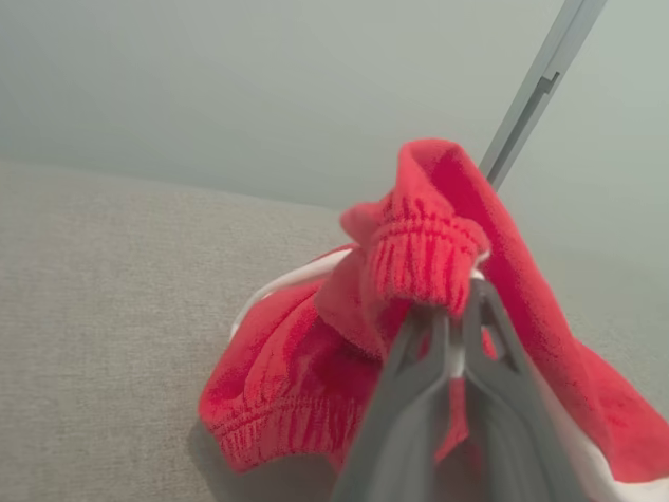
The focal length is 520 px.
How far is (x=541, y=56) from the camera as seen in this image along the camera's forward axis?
2.294 feet

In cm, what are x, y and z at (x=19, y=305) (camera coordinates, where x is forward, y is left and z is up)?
(24.8, 12.7, -2.3)

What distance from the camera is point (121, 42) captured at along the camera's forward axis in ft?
1.92

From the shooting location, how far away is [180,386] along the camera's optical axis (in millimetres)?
235

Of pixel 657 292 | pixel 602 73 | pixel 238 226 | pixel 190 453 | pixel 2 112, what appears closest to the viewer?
pixel 190 453

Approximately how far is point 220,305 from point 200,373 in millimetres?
47

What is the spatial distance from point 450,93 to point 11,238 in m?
0.56

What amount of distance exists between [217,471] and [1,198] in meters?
0.20

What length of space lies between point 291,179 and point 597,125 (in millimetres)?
502

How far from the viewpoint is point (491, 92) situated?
716 mm

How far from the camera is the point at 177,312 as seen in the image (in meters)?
0.27

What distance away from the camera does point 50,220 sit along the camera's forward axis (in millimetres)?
308

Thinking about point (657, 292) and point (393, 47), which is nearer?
point (657, 292)

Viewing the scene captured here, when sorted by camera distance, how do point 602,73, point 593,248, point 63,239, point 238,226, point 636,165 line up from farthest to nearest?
1. point 593,248
2. point 636,165
3. point 602,73
4. point 238,226
5. point 63,239

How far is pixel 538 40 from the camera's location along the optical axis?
68.2cm

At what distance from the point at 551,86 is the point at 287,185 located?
0.41 m

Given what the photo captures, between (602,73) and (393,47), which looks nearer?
(393,47)

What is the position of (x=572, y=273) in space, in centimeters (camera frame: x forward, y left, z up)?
(48.7, -23.6, -2.2)

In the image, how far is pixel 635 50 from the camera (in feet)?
2.37

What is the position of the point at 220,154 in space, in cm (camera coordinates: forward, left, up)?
(68.5, 13.4, 11.7)

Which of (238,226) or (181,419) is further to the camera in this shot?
(238,226)

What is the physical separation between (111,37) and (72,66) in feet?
0.16

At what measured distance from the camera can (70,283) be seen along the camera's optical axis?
26.8 centimetres
